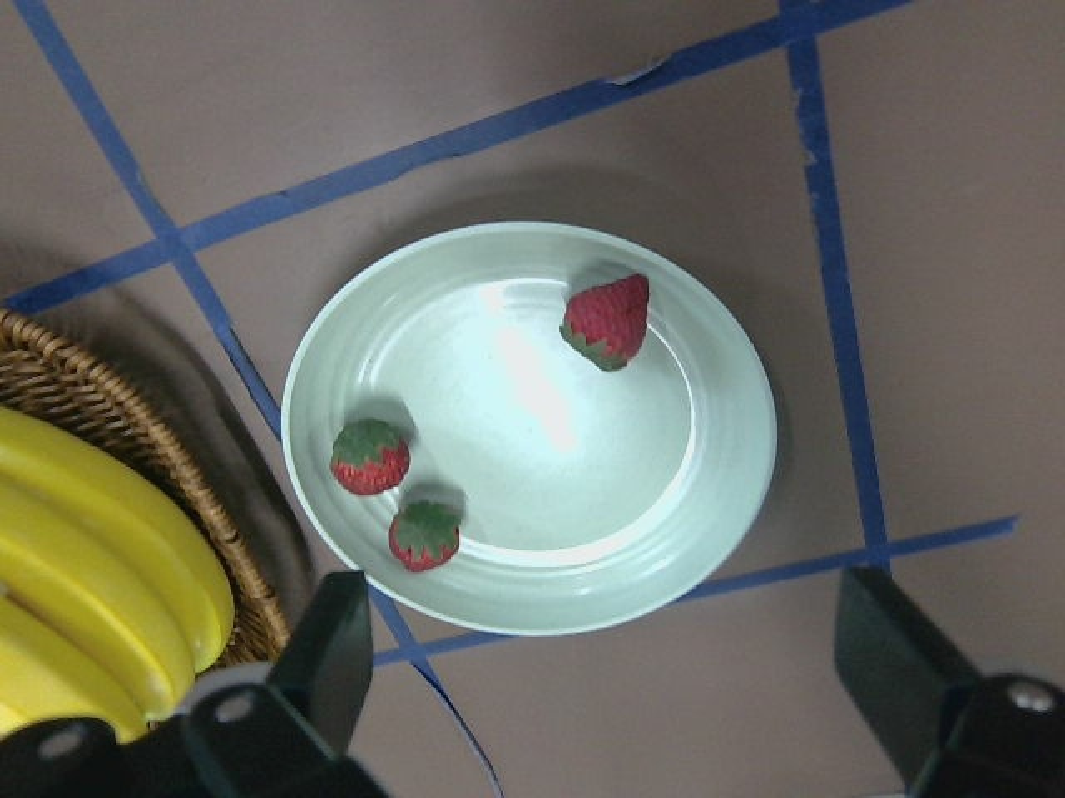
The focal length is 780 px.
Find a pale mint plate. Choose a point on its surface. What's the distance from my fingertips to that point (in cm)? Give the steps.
Where the fingertips would meet: at (601, 585), depth ≈ 15.9 cm
Pale mint plate: at (733, 451), depth ≈ 31.7 cm
Ahead = object depth − fingertip depth = 31.7 − 15.9 = 15.8 cm
Right of the fingertips ≈ 6.5 cm
Down from the fingertips ≈ -1.6 cm
Total distance = √(ahead² + right² + down²) = √(15.8² + 6.5² + (-1.6)²) = 17.2 cm
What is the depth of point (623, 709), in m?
0.425
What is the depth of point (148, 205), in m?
0.291
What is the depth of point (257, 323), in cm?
31.5
